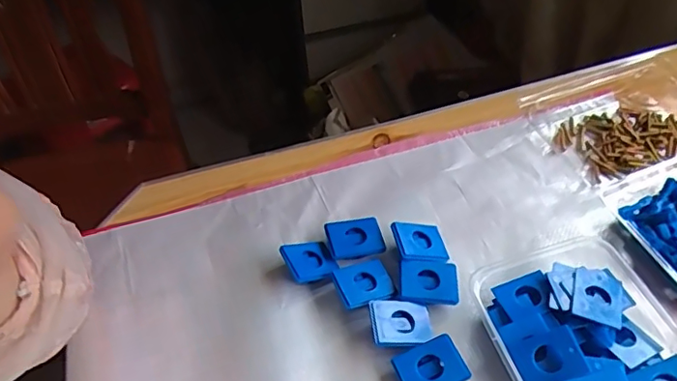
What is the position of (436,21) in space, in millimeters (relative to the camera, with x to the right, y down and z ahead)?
(236, -407, 1310)

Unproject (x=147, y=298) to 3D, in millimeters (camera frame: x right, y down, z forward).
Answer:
(-150, 85, 427)

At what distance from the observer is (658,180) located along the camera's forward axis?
458 millimetres

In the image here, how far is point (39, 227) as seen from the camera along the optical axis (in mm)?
245

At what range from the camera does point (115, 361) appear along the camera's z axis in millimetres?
392

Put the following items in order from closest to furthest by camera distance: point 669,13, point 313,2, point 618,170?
point 618,170
point 669,13
point 313,2

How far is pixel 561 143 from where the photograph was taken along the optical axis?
52.0 centimetres

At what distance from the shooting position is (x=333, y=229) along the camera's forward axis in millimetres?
442

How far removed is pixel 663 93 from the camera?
555 millimetres

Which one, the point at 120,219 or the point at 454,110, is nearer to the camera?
the point at 120,219

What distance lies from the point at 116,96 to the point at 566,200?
87.5cm

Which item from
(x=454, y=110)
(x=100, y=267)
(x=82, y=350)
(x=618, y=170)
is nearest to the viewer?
(x=82, y=350)

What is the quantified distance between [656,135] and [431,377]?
33.0 cm

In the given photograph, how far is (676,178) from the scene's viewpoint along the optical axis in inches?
17.96

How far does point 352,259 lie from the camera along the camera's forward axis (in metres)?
0.431

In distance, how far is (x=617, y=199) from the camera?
1.498ft

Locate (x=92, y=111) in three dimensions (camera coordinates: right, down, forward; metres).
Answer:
(-0.469, -0.150, 1.035)

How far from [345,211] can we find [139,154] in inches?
27.77

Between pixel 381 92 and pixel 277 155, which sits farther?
pixel 381 92

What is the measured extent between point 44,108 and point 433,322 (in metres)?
0.855

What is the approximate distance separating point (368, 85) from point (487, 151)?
2.650 ft

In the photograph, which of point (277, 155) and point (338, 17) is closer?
point (277, 155)

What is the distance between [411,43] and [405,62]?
1.78 inches
